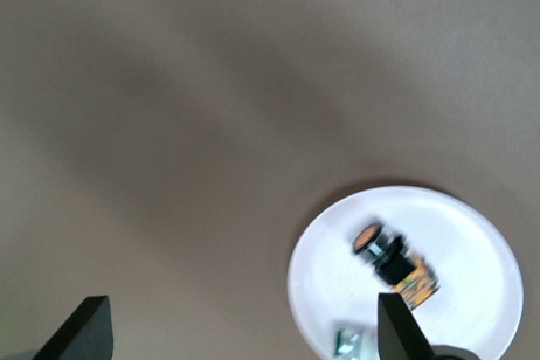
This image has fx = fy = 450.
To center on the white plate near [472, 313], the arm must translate right.
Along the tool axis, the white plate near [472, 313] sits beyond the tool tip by 194 millimetres.
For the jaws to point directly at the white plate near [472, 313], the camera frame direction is down.
